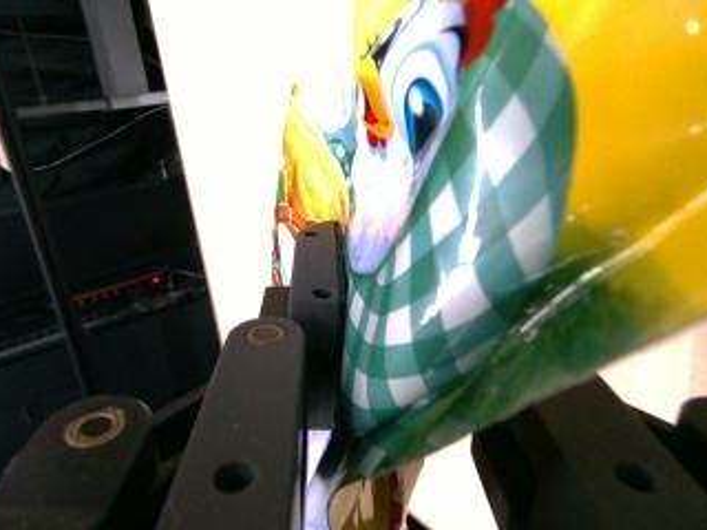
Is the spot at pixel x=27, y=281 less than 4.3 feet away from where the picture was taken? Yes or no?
no
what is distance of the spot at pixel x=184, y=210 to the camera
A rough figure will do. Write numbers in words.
six feet
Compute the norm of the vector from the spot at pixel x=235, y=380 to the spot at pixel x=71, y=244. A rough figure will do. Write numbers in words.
six feet
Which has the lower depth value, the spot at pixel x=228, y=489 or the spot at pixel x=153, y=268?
the spot at pixel x=228, y=489
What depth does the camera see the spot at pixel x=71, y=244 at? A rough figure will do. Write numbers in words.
five feet
